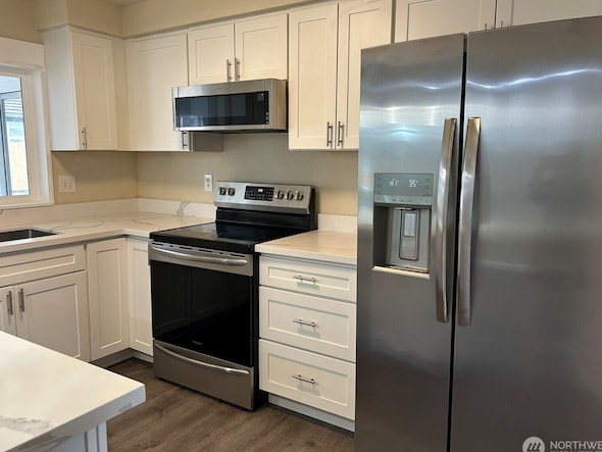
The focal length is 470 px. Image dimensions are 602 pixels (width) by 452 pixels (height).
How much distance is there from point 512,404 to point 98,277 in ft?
7.49

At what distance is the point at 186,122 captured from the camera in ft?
9.19

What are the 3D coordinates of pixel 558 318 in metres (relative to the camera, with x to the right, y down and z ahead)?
(0.81, 0.29, 1.48)

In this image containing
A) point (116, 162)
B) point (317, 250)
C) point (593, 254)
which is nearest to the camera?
point (593, 254)

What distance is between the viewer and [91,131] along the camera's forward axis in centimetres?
307

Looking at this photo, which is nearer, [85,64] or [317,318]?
[317,318]

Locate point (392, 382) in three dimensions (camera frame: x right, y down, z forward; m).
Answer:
(0.35, 0.60, 1.84)

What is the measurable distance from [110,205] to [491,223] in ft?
9.29

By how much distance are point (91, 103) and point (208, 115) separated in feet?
3.03

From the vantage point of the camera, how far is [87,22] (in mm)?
2950

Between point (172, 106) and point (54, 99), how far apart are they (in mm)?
791

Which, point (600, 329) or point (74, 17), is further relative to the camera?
point (74, 17)

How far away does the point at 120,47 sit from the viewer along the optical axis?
320 cm

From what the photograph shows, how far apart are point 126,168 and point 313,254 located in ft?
6.91

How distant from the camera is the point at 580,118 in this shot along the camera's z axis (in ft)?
4.57

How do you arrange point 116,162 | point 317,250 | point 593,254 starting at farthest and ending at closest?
point 116,162 > point 317,250 > point 593,254

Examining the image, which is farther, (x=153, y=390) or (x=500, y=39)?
(x=153, y=390)

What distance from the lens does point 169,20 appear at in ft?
9.57

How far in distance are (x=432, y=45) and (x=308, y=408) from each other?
1.78 metres

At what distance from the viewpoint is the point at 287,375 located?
7.72ft

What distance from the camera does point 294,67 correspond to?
2491 mm

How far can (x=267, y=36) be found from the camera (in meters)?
2.56

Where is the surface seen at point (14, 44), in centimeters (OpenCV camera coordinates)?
(-175, -111, 290)
